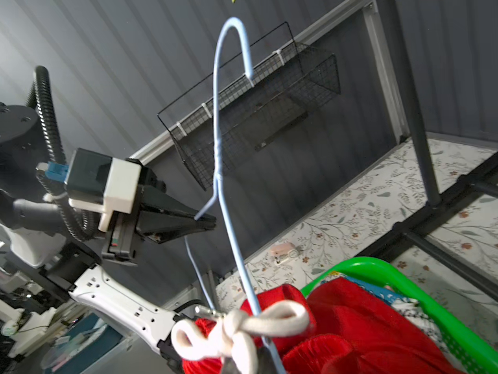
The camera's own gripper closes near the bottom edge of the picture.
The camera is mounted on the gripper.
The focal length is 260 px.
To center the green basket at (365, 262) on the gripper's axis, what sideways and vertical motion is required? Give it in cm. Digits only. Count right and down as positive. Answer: +17.8, +16.9
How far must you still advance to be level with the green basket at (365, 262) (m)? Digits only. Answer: 0.285
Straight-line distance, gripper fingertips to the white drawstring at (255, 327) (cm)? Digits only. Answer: 1.4
